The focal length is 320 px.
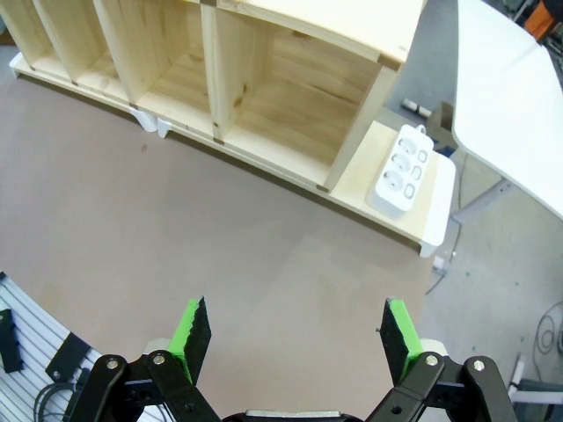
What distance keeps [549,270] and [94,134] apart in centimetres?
252.8

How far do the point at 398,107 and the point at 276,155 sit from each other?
1.69 metres

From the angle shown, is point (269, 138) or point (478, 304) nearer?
point (269, 138)

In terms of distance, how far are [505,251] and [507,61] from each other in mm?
1185

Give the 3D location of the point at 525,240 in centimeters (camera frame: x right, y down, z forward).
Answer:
(161.4, 14.5, 166.8)

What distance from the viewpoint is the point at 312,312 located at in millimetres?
497

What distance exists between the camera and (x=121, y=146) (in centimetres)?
56.4

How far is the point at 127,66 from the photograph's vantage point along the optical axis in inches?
17.34

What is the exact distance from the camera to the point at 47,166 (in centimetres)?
53.0

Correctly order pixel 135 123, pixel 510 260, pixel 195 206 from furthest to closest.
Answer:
pixel 510 260
pixel 135 123
pixel 195 206

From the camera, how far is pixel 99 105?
23.35 inches

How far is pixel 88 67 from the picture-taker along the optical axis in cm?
54.3

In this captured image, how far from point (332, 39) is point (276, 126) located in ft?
0.92

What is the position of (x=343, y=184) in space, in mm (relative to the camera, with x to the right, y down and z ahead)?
(103, -58, 526)

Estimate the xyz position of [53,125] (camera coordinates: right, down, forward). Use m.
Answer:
(-0.516, -0.210, 0.565)

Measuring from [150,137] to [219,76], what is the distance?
0.27 m

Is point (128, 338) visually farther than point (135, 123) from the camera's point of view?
No

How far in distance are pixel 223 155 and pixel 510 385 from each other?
1.91 metres

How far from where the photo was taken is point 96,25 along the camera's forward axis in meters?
0.49

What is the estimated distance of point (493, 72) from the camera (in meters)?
0.85

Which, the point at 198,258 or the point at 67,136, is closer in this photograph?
the point at 198,258

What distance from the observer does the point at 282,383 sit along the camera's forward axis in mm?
450

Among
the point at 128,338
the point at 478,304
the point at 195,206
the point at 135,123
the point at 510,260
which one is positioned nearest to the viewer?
the point at 128,338
